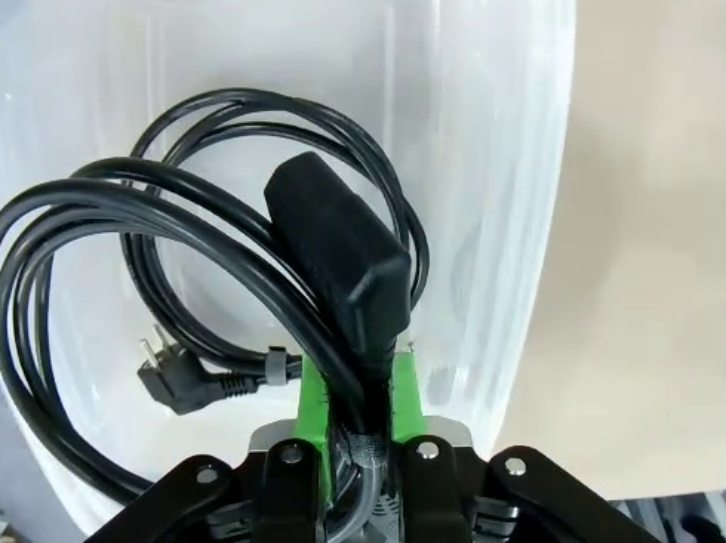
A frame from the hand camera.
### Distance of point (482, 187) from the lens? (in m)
It's about 0.273 m away.

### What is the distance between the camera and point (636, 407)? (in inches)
Roughly 13.8 in.

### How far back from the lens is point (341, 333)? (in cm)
It's about 12.4 cm away.

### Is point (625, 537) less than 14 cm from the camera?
yes

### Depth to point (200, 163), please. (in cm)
It's 25.4 cm away.

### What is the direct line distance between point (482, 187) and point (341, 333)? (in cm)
Close to 17.4 cm.

